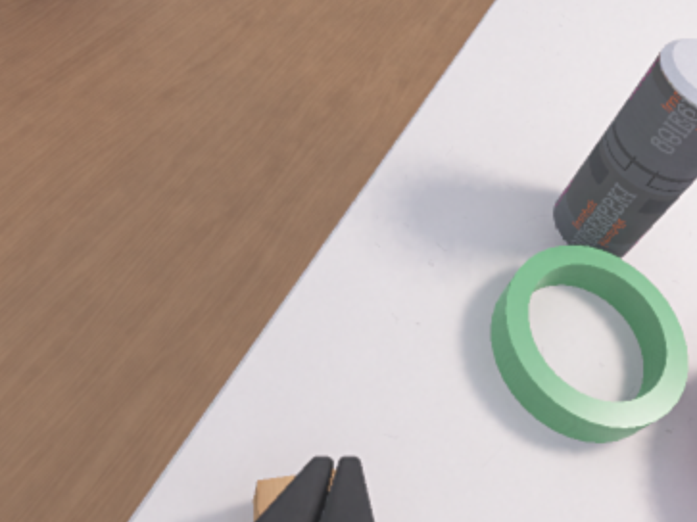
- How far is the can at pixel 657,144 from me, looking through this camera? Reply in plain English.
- The can at pixel 657,144 lies at roughly 11.7 in from the camera.
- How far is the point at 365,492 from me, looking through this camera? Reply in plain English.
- The point at 365,492 lies at roughly 5.4 in from the camera.
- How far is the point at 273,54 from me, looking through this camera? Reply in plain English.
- The point at 273,54 lies at roughly 62.5 in from the camera.
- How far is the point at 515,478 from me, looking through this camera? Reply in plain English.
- The point at 515,478 lies at roughly 12.2 in from the camera.
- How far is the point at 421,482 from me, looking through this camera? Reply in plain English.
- The point at 421,482 lies at roughly 11.9 in from the camera.
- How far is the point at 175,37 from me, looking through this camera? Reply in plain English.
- The point at 175,37 lies at roughly 61.5 in from the camera.
